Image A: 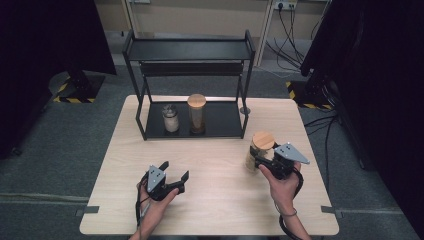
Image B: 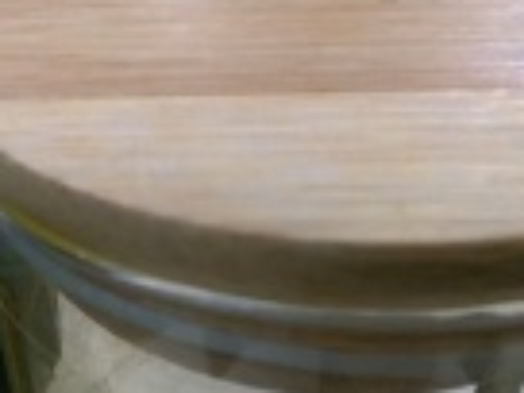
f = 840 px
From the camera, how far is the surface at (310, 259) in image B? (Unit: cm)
That's 4.9 cm.
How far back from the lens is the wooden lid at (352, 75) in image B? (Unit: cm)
Close to 6.5 cm.
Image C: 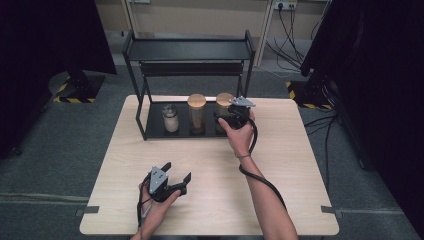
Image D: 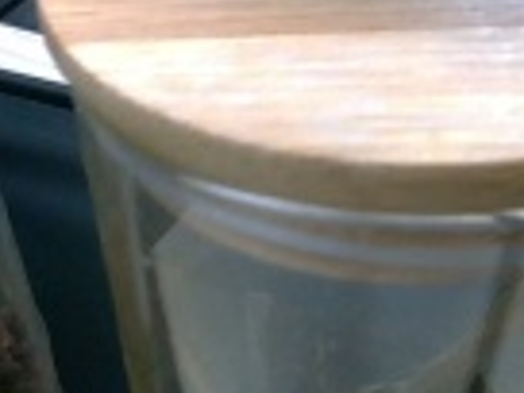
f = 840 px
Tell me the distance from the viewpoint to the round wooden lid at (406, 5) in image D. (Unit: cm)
I'd estimate 7.4 cm.
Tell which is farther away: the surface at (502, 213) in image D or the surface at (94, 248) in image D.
The farther one is the surface at (94, 248) in image D.
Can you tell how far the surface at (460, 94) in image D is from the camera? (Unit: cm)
Around 6.5 cm.
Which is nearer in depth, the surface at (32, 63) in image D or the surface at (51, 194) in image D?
The surface at (51, 194) in image D.
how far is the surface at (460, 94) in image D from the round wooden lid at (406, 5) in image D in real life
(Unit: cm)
It's about 1.3 cm.
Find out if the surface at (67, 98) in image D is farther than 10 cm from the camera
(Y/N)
Y.
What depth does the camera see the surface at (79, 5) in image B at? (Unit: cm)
The camera is 7.4 cm from the surface at (79, 5) in image B.
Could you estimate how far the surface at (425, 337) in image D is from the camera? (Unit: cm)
Close to 7.3 cm.
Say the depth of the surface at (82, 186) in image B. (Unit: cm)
I'd estimate 5.2 cm.
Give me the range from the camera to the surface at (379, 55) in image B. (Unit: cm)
About 6.7 cm from the camera.
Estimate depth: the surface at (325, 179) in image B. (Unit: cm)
5.3 cm.
